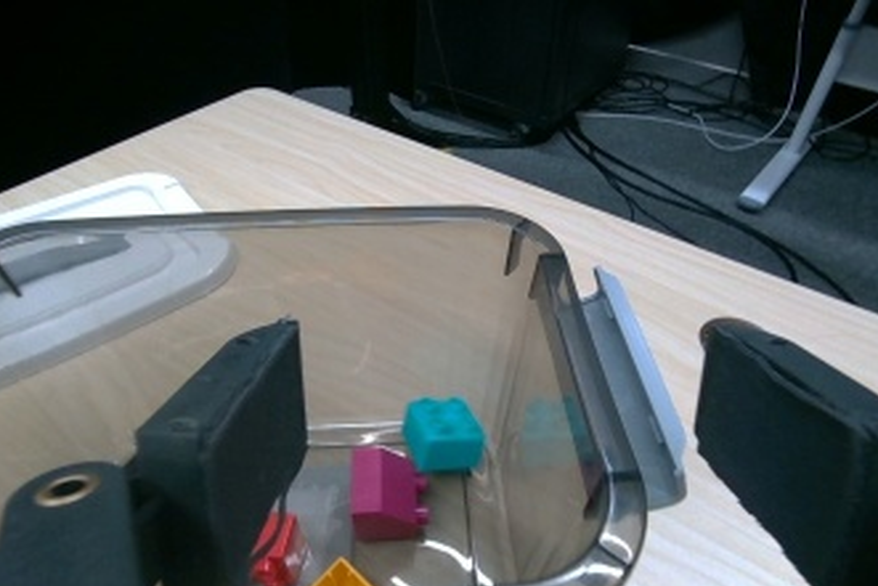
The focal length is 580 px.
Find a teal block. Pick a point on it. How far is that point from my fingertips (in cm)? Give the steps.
Where the fingertips would meet: pixel (495, 361), depth: about 11.2 cm
Teal block: pixel (444, 433), depth: about 28.2 cm
Forward = object depth - fingertip depth = 28.2 - 11.2 = 17.0 cm
Right of the fingertips: about -1.1 cm
Down from the fingertips: about 4.8 cm
Distance = sqrt(forward^2 + right^2 + down^2) = sqrt(17.0^2 + (-1.1)^2 + 4.8^2) = 17.7 cm
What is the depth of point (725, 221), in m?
1.548
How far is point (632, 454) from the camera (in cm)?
15.8
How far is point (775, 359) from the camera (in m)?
0.080
